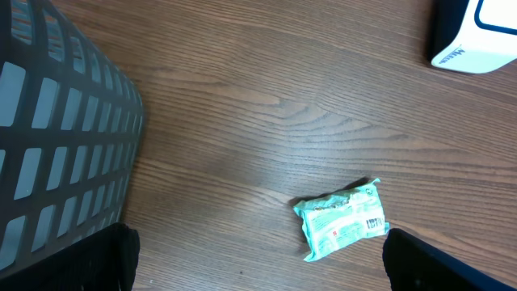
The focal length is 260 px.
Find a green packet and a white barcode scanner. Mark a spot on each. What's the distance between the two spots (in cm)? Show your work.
Green packet: pixel (343, 215), depth ≈ 33.4 cm
White barcode scanner: pixel (472, 48), depth ≈ 30.9 cm
Difference across the image ≈ 25.2 cm
Depth difference = 33.4 - 30.9 = 2.5 cm
Straight-line distance = √(difference across the image² + depth difference²) = √(25.2² + 2.5²) = 25.3 cm
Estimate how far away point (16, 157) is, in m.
0.123
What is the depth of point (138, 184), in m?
0.343
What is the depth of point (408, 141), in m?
0.364
